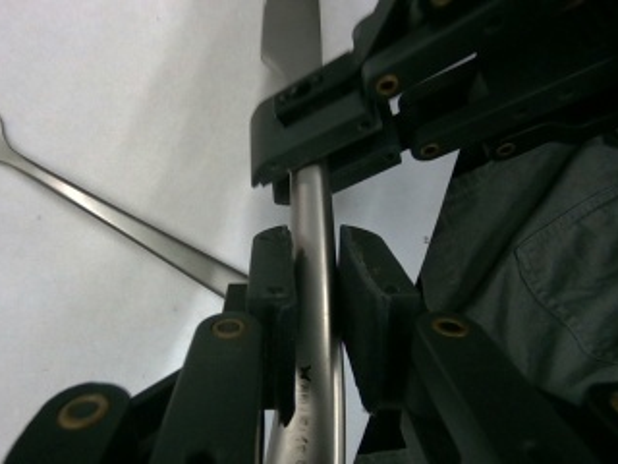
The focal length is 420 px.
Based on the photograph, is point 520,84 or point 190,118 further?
point 190,118

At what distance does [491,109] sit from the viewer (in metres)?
0.110

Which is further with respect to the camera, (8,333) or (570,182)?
(570,182)

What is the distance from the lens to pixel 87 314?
0.141m

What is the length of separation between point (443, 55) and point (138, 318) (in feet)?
0.413

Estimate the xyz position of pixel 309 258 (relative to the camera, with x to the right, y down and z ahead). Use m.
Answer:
(0.000, 0.006, 0.091)

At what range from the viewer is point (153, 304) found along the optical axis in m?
0.148

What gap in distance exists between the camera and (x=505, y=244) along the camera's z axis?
0.830 feet

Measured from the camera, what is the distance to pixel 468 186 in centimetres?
25.1

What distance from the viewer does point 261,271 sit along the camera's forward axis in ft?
0.268

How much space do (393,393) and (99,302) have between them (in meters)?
0.111

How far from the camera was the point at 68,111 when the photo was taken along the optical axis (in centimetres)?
14.3

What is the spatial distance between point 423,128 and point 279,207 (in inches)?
2.60

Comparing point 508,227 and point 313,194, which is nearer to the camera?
point 313,194

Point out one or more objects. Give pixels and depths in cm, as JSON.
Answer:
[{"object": "steel knife", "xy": [313, 289], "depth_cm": 9.0}]

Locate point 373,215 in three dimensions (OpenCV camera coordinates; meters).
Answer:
(0.026, -0.007, 0.177)

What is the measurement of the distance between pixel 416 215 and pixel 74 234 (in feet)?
0.443

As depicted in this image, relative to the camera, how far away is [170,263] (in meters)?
0.150
